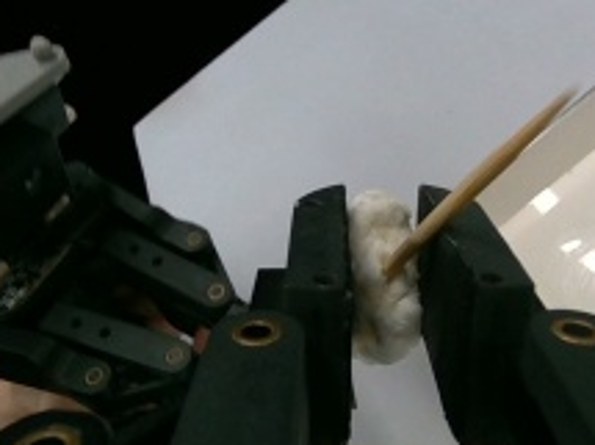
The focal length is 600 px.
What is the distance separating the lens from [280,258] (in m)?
0.295

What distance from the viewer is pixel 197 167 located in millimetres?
411

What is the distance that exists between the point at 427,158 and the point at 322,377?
0.688 feet

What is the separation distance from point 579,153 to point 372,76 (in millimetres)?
157

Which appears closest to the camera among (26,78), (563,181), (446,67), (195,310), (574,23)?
(26,78)

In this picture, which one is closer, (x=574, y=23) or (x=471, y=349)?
(x=471, y=349)

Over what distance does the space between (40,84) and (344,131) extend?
0.193 metres

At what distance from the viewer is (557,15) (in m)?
0.279

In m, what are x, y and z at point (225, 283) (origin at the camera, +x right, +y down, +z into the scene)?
(-0.021, 0.018, 0.182)

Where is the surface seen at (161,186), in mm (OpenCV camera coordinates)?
(-94, -26, 428)

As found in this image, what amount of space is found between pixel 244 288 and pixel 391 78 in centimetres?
14.2

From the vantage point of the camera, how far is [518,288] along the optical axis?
7.1 centimetres

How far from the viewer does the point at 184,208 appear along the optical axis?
1.272 feet

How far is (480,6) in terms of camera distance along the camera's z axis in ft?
1.063

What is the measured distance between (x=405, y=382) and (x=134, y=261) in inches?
3.96

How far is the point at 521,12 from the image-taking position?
29.7 centimetres

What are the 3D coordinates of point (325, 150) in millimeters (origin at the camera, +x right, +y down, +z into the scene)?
(16, -40, 330)

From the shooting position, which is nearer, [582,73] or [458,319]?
[458,319]

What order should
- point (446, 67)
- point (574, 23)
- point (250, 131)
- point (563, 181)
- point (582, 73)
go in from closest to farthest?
point (563, 181) → point (582, 73) → point (574, 23) → point (446, 67) → point (250, 131)

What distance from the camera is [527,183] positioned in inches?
8.58

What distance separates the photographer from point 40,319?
18.3cm

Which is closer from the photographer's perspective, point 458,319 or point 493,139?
point 458,319

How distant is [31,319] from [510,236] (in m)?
0.162
